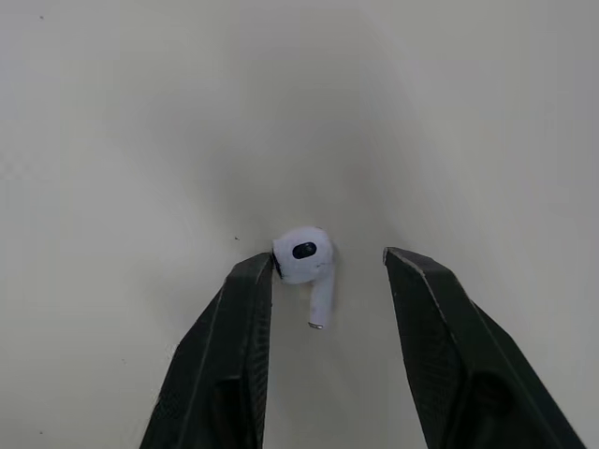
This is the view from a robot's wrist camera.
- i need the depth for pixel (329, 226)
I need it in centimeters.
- 10.2cm or so.
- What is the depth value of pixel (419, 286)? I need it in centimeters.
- 7.5cm.
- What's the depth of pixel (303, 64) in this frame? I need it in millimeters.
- Its depth is about 94mm.
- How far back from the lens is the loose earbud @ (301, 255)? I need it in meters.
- Close to 0.101m.
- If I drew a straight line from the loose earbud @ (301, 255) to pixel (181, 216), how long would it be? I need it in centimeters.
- It's about 3.4cm.
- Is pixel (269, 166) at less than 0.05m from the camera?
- No
